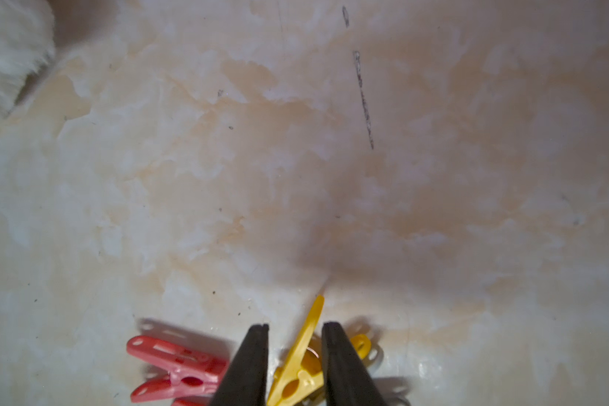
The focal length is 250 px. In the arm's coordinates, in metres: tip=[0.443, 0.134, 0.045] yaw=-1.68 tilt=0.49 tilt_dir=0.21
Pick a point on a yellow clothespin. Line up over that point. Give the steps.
Yellow clothespin: pixel (300, 367)
Where the gripper would land: (310, 317)
Offset right in the picture ≈ -0.005 m
Offset up in the picture ≈ -0.022 m
Picture right, in the arm's axes = (cos(yaw), sin(yaw)) = (cos(-1.68), sin(-1.68)) = (-0.109, -0.994)
Picture up, in the arm's axes = (-sin(yaw), cos(yaw)) = (0.994, -0.109)
Move = offset right × picture right + offset up × picture up = -0.005 × (-0.109, -0.994) + (-0.022) × (0.994, -0.109) = (-0.021, 0.007) m
Target = tip + move = (0.443, 0.134) + (-0.021, 0.007) = (0.422, 0.141) m
Length of the move = √((-0.021)² + 0.007²) = 0.022 m
Lined up to begin with (within 0.02 m)? 0.022 ≥ 0.02, so no
